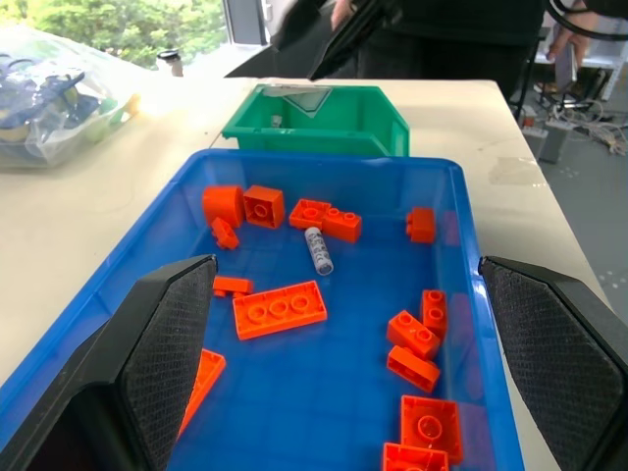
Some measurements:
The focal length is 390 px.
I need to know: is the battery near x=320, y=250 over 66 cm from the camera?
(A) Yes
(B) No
B
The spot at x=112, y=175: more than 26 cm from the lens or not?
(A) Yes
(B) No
A
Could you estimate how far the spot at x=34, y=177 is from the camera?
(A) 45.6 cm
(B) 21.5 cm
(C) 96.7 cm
A
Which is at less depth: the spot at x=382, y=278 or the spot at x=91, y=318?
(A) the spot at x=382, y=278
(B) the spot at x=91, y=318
B
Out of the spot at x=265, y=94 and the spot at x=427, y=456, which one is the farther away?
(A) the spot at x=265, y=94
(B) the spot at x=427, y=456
A
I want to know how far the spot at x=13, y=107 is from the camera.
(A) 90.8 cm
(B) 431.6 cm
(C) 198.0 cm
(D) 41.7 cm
D
